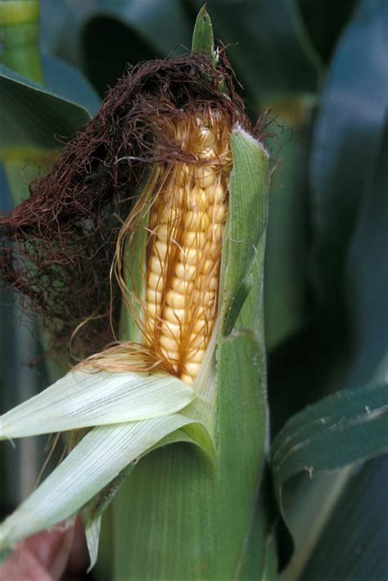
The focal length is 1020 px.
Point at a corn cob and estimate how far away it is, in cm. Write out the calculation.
Pixel: (187, 247)
Endpoints: (175, 372), (205, 114)
Span in the image = √((205 - 175)² + (372 - 114)²) = 260 px
Physical span ≈ 11.5 cm
Depth = focal length × physical span / span in the image = 1020 × 11.5 / 260 = 45.1 cm
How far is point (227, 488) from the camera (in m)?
0.478
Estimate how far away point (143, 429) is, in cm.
43.0
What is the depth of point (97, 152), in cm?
45.3
